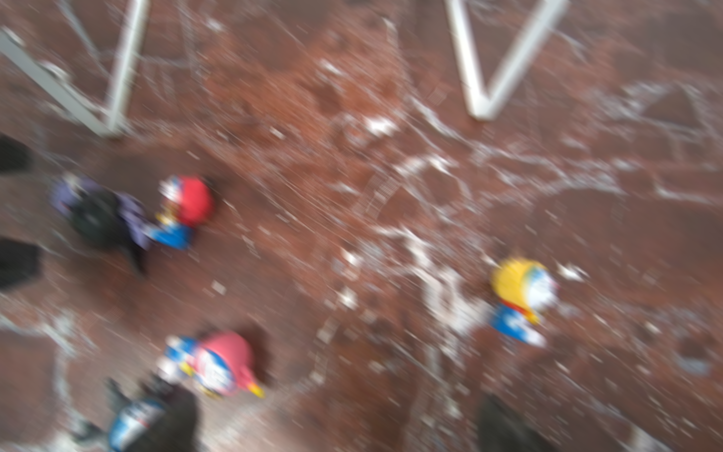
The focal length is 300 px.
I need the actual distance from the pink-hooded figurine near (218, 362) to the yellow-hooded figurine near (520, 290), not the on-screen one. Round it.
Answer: About 16 cm.
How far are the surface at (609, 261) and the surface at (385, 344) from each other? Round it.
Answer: Close to 15 cm.
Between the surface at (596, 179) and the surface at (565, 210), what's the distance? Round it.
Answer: Somewhere around 3 cm.
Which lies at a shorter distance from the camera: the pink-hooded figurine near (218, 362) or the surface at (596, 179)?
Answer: I'd say the pink-hooded figurine near (218, 362).
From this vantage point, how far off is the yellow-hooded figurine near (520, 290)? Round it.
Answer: Its depth is about 17 cm.
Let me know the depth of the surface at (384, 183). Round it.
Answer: Close to 22 cm.
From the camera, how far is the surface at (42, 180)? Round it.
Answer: Estimated at 20 cm.
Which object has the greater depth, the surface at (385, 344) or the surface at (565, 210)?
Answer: I think the surface at (565, 210).
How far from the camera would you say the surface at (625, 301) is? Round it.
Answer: About 20 cm.
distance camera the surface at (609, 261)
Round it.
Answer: About 21 cm.
